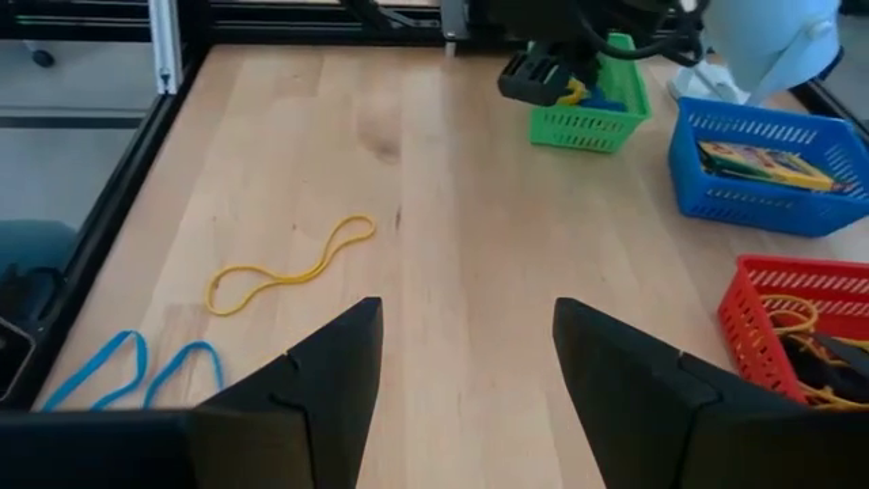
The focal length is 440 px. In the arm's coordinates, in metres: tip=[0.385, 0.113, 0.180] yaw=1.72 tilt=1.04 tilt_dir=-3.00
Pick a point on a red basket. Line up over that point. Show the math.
Red basket: at (831, 283)
Going straight down, the gripper lands at: (443, 480)
Error right in the picture ~ 0.277 m
Error up in the picture ~ 0.121 m
Picture right, in the arm's axes = (cos(yaw), sin(yaw)) = (cos(1.72), sin(1.72)) = (-0.149, 0.989)
Picture up, in the arm's axes = (-sin(yaw), cos(yaw)) = (-0.989, -0.149)
Move = error right * picture right + error up * picture up = 0.277 * (-0.149, 0.989) + 0.121 * (-0.989, -0.149) = (-0.161, 0.256) m
Goal = tip + move = (0.385, 0.113) + (-0.161, 0.256) = (0.224, 0.369) m
Distance to move = sqrt((-0.161)**2 + 0.256**2) = 0.302 m
Already lined up (within 0.02 m)? 0.302 >= 0.02, so no
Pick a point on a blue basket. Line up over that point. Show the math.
Blue basket: at (777, 208)
Going straight down, the gripper lands at: (443, 480)
Error right in the picture ~ 0.282 m
Error up in the picture ~ 0.201 m
Picture right, in the arm's axes = (cos(yaw), sin(yaw)) = (cos(1.72), sin(1.72)) = (-0.149, 0.989)
Picture up, in the arm's axes = (-sin(yaw), cos(yaw)) = (-0.989, -0.149)
Move = error right * picture right + error up * picture up = 0.282 * (-0.149, 0.989) + 0.201 * (-0.989, -0.149) = (-0.241, 0.249) m
Goal = tip + move = (0.385, 0.113) + (-0.241, 0.249) = (0.144, 0.362) m
Distance to move = sqrt((-0.241)**2 + 0.249**2) = 0.347 m
Already lined up (within 0.02 m)? 0.347 >= 0.02, so no
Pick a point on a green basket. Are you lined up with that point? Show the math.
Green basket: at (577, 128)
Going straight down, the gripper lands at: (443, 480)
Error right in the picture ~ 0.131 m
Error up in the picture ~ 0.299 m
Picture right, in the arm's axes = (cos(yaw), sin(yaw)) = (cos(1.72), sin(1.72)) = (-0.149, 0.989)
Picture up, in the arm's axes = (-sin(yaw), cos(yaw)) = (-0.989, -0.149)
Move = error right * picture right + error up * picture up = 0.131 * (-0.149, 0.989) + 0.299 * (-0.989, -0.149) = (-0.315, 0.085) m
Goal = tip + move = (0.385, 0.113) + (-0.315, 0.085) = (0.070, 0.198) m
Distance to move = sqrt((-0.315)**2 + 0.085**2) = 0.326 m
Lined up (within 0.02 m)? 0.326 >= 0.02, so no
